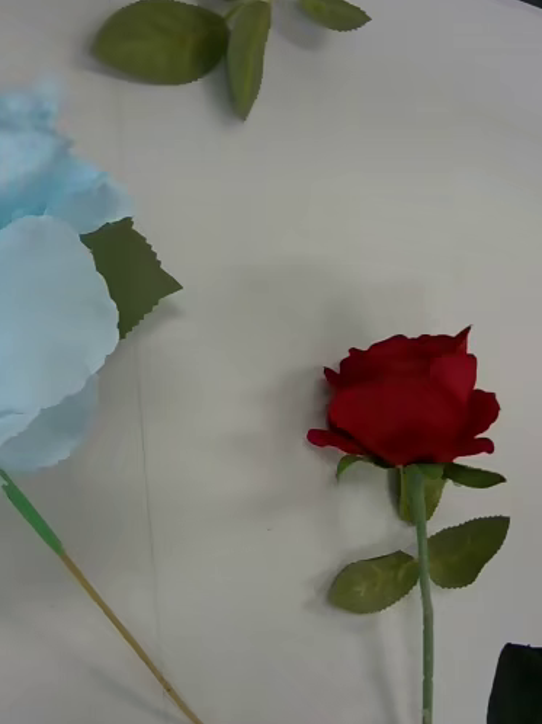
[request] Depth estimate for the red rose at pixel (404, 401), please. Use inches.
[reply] 10.3 in.
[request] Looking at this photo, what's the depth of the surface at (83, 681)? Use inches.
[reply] 9.2 in.
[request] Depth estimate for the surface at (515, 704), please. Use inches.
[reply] 3.7 in.
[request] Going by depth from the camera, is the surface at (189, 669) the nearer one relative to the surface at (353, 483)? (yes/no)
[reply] Yes.
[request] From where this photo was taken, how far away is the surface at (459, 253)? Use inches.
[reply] 14.7 in.
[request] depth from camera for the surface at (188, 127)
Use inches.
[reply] 11.3 in.
